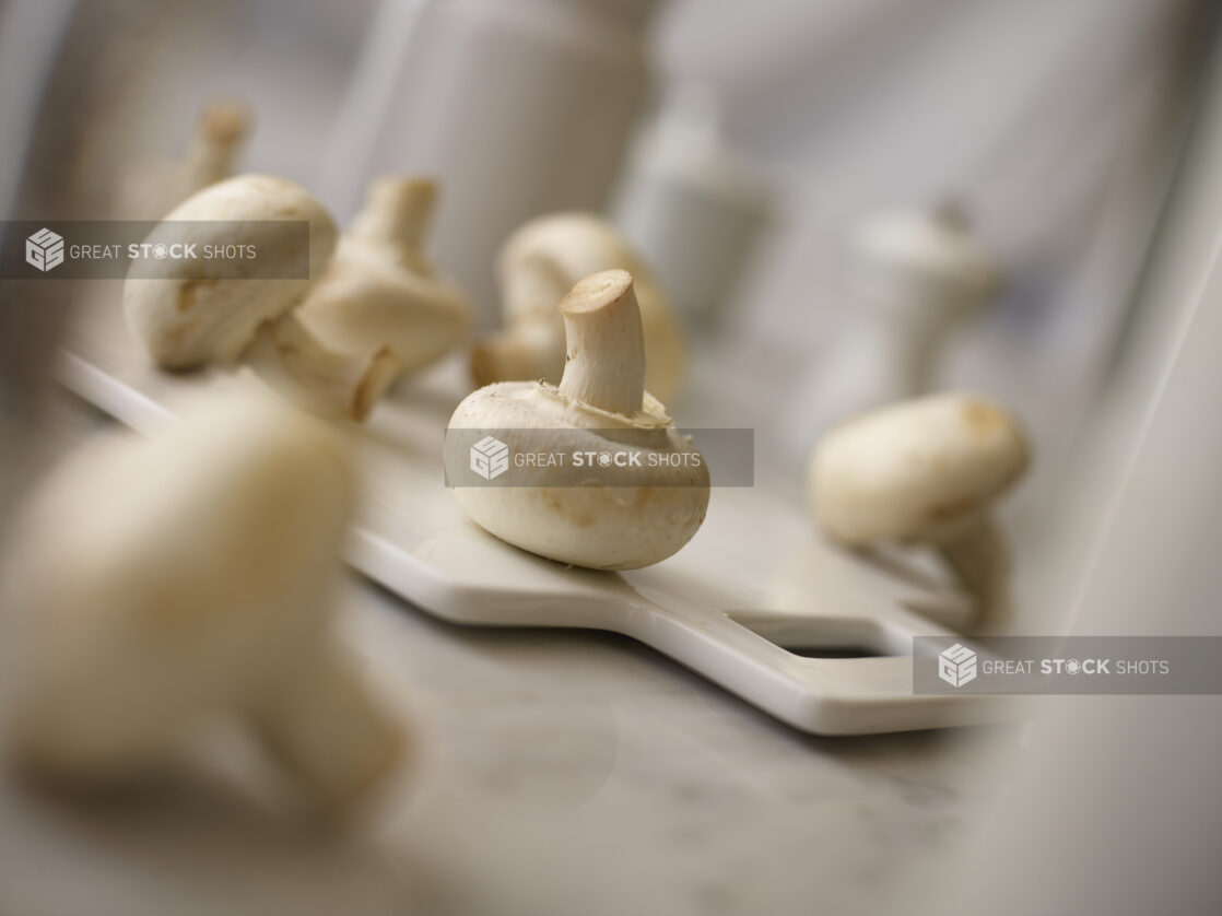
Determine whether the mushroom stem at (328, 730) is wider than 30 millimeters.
No.

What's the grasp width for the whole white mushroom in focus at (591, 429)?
Roughly 44 millimeters.

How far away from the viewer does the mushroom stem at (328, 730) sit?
Roughly 226 millimeters.

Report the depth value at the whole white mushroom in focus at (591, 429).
Roughly 315 millimeters.

